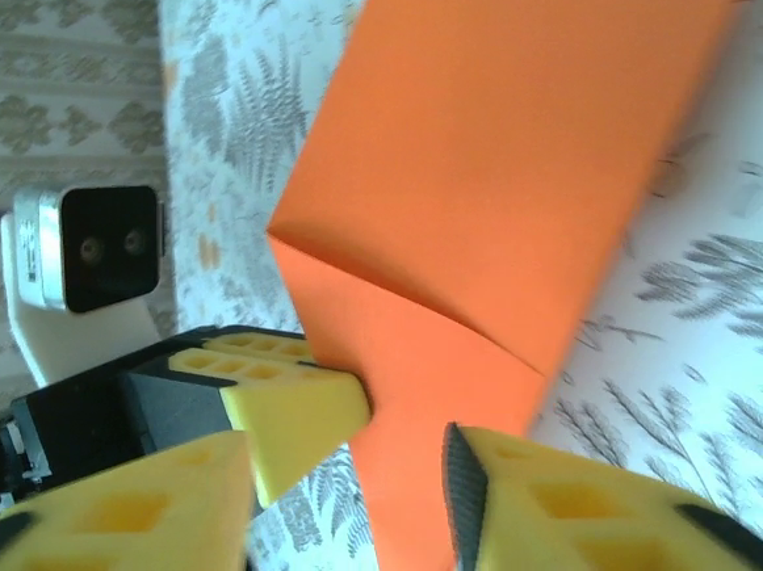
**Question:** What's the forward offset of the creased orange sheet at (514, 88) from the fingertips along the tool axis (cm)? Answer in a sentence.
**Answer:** The fingertips would draw even with the creased orange sheet at (514, 88) after a forward move of 6.3 centimeters.

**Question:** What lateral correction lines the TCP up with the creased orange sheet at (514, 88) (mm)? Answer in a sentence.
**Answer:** The side-to-side move that centers the gripper on the creased orange sheet at (514, 88) is 41 millimeters right.

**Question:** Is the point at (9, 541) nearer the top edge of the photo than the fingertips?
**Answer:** No.

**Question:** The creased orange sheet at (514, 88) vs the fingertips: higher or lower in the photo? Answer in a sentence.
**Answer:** The creased orange sheet at (514, 88) is higher in the photo.

